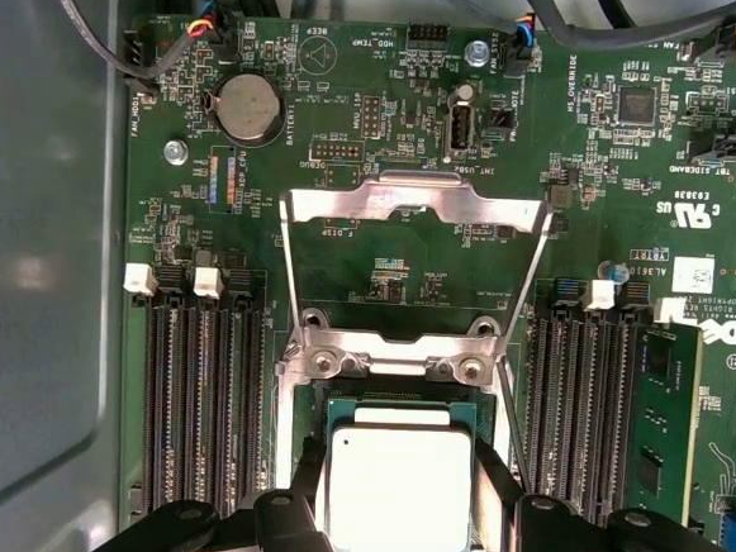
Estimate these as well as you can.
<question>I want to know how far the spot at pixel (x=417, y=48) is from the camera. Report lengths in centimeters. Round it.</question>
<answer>16 centimeters</answer>
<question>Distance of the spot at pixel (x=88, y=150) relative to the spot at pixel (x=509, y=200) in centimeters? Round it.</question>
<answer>13 centimeters</answer>
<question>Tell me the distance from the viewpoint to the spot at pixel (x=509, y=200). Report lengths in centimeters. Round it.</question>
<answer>16 centimeters</answer>
